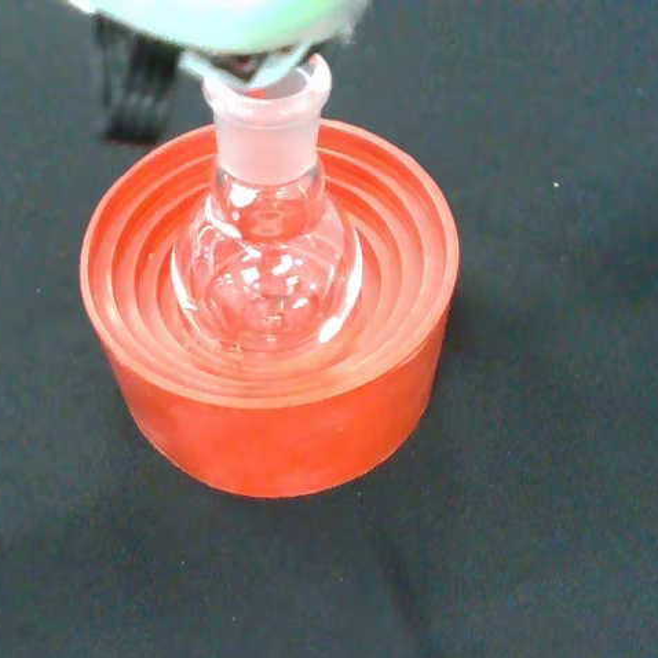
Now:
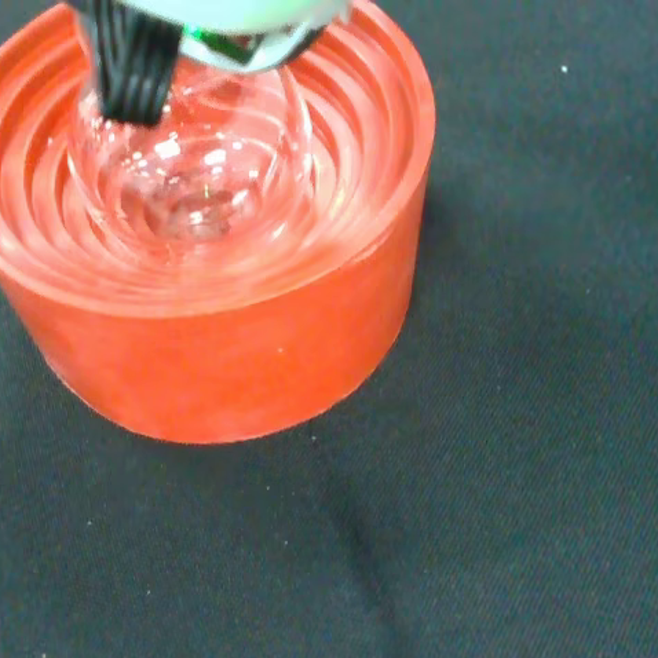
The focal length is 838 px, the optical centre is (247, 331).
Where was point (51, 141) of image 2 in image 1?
[151, 255]
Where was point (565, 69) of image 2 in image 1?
[556, 185]
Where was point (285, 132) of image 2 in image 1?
[341, 256]
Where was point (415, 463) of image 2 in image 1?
[442, 515]
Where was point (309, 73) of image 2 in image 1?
[359, 207]
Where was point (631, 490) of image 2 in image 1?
[613, 538]
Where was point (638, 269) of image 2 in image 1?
[617, 356]
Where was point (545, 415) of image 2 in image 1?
[545, 476]
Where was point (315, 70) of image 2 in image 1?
[364, 205]
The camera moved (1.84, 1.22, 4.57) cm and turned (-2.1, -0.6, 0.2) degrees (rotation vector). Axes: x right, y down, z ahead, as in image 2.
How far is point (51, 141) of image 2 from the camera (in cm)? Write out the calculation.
Same point in image 1: (151, 255)
Lens distortion: small
Without the rotation = (151, 255) rotated by (2.1, 0.6, -0.2) degrees = (159, 224)
Parallax in x = 159 − 51 = 108 px
Pixels from centre = 159 − 247 = -88 px
Depth = (focal length × move right − pixels from centre × move ahead) ÷ parallax = (838 × 1.84 − (-88) × 4.57) ÷ 108 = (1541.92 − (-402.16)) ÷ 108 = 1944.08 ÷ 108 = 18.0 cm
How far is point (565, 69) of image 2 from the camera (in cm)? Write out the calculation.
Same point in image 1: (556, 185)
Lens distortion: small
Without the rotation = (556, 185) rotated by (2.1, 0.6, -0.2) degrees = (568, 151)
Parallax in y = 151 − 69 = 82 px
Pixels from centre = 151 − 331 = -180 px
Depth = (focal length × move down − pixels from centre × move ahead) ÷ parallax = (838 × 1.22 − (-180) × 4.57) ÷ 82 = (1022.36 − (-822.6)) ÷ 82 = 1844.96 ÷ 82 = 22.5 cm
